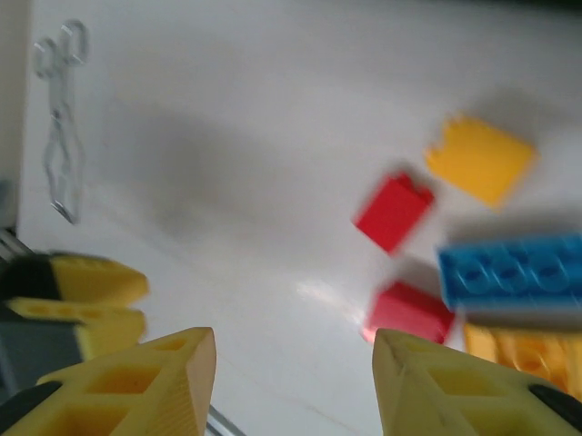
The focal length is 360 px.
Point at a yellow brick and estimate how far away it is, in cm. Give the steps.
Pixel: (482, 159)
Edges: (444, 138), (518, 180)
Size in the image = sqrt((518 - 444)^2 + (180 - 138)^2) = 85 px
True size ≈ 3.9 cm
Distance from the camera = focal length * true size / size in the image = 360 * 3.9 / 85 = 16.5 cm
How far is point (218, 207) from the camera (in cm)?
30.6
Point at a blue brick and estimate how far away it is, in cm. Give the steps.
Pixel: (534, 272)
Edges: (509, 240), (511, 307)
Size in the image = sqrt((511 - 509)^2 + (307 - 240)^2) = 67 px
True size ≈ 3.3 cm
Distance from the camera = focal length * true size / size in the image = 360 * 3.3 / 67 = 17.7 cm
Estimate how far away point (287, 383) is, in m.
0.282
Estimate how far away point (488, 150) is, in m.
0.167
